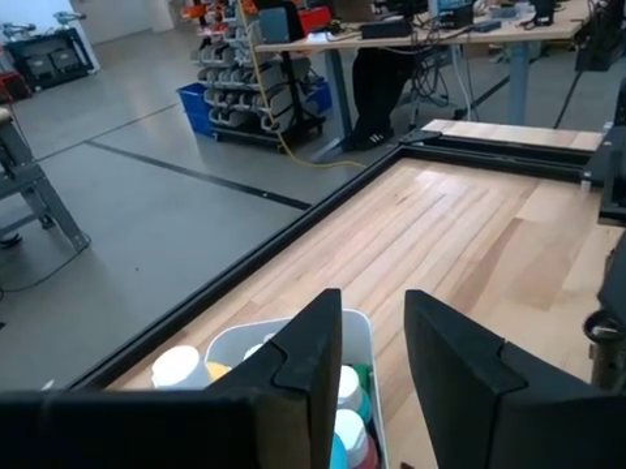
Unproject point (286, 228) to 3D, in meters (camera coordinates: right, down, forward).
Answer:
(-0.038, -0.008, 0.619)

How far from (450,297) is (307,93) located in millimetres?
3118

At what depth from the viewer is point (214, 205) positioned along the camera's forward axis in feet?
8.942

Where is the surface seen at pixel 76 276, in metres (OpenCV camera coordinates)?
(-1.283, 0.231, 2.351)

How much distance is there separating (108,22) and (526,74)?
5.886 metres

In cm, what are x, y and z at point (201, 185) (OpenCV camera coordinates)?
(-77.9, -34.3, 301.6)

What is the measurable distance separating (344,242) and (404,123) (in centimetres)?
271.8

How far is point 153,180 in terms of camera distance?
10.781 feet

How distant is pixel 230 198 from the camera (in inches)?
109.01

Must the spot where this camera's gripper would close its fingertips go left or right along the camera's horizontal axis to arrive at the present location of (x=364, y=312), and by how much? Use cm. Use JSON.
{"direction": "right", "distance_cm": 4.2}

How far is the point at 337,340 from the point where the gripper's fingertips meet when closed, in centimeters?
2.3

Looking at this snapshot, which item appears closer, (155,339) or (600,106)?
(155,339)

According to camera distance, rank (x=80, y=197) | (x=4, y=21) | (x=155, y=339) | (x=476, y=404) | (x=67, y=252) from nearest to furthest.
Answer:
(x=476, y=404)
(x=155, y=339)
(x=67, y=252)
(x=80, y=197)
(x=4, y=21)

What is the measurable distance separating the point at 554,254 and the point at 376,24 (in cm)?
202.1

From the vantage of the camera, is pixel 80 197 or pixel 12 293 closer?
pixel 12 293

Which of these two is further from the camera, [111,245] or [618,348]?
[111,245]

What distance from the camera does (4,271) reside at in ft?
8.379

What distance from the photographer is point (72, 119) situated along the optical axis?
5.081m

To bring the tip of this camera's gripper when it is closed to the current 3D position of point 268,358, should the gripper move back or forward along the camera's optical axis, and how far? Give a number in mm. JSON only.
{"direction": "back", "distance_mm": 39}

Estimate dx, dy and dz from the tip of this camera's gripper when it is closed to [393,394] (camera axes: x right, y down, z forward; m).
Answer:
(0.056, 0.123, 0.265)

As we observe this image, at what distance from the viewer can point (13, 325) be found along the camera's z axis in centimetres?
210.0

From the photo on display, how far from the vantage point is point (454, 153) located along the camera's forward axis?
711mm

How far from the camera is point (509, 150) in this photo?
68.2cm

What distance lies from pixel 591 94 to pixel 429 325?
357.0 cm

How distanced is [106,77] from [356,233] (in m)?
6.533

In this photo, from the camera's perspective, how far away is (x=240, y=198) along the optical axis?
2.740 metres

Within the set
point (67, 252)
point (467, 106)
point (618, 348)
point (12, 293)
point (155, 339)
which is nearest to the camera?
point (618, 348)
